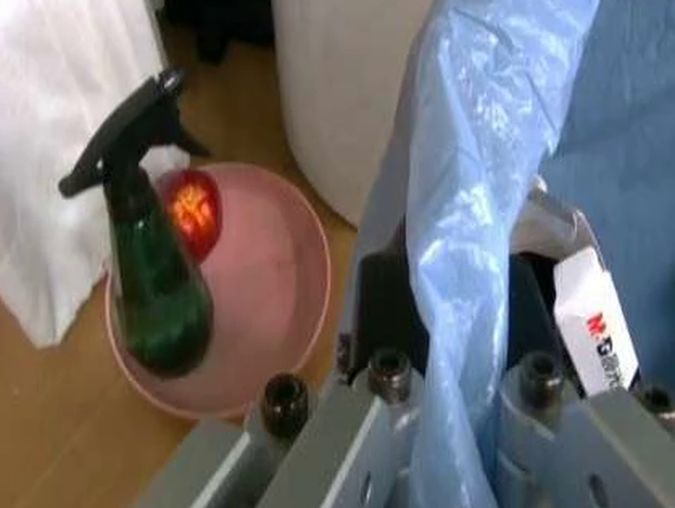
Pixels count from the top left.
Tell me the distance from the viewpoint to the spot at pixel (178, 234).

42.2 cm

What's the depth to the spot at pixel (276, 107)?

62.6 cm

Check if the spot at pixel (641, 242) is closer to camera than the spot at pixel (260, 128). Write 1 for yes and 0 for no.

1

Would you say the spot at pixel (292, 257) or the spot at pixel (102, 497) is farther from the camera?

the spot at pixel (292, 257)

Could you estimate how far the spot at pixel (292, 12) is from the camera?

45.9 cm

